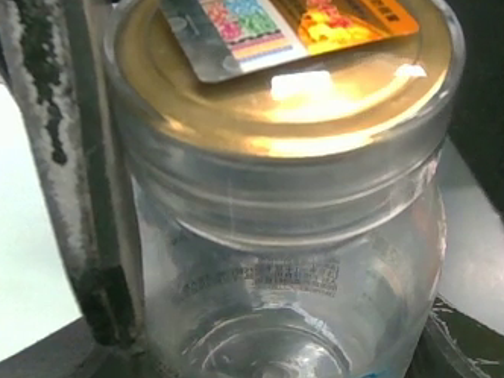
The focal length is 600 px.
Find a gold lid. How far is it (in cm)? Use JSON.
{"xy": [333, 102], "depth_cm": 6.3}
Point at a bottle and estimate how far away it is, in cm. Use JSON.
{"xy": [292, 223], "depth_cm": 6.8}
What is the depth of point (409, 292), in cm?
9.0
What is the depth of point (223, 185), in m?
0.07
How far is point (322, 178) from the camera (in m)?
0.06
